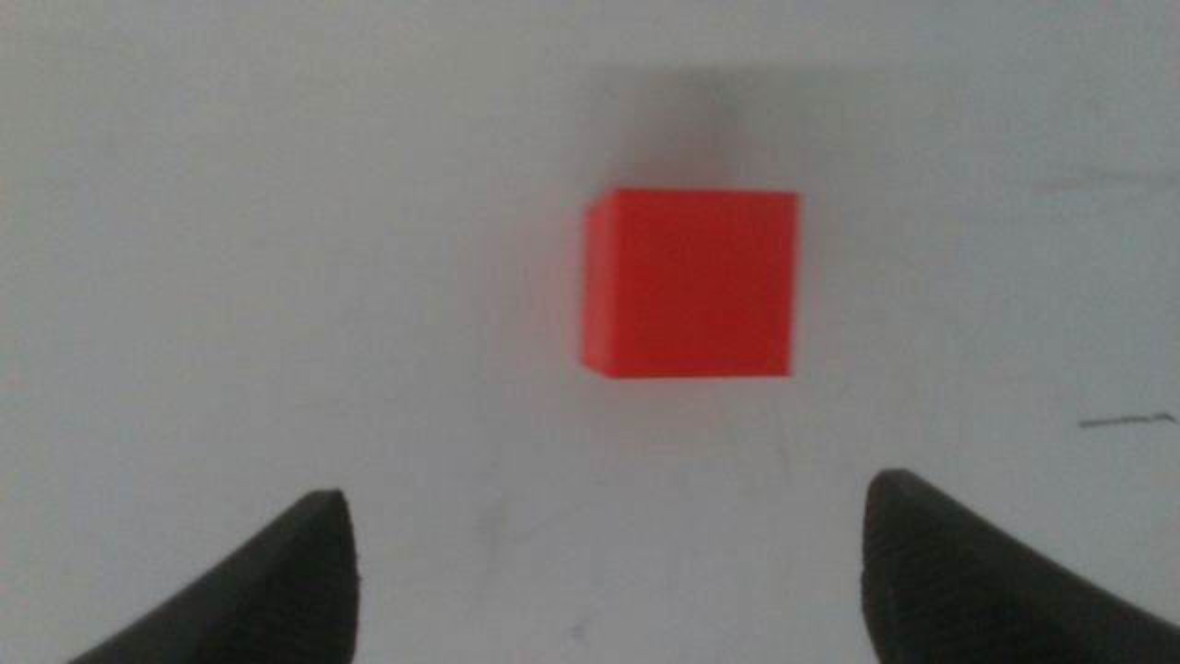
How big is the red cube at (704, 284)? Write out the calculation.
Real size ≈ 6.0 cm
Edge pixels: (586, 282), (792, 286)
Size in pixels = √((792 − 586)² + (286 − 282)²) = 206 px
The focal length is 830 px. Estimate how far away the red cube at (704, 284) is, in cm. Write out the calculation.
Depth = focal length × real size ÷ size in pixels = 830 × 6.0 ÷ 206 = 24.2 cm
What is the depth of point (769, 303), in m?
0.231
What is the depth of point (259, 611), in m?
0.088
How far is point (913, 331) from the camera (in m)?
0.279
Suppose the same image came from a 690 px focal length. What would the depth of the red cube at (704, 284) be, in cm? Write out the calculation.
Depth = focal length × real size ÷ size in pixels = 690 × 6.0 ÷ 206 = 20.1 cm
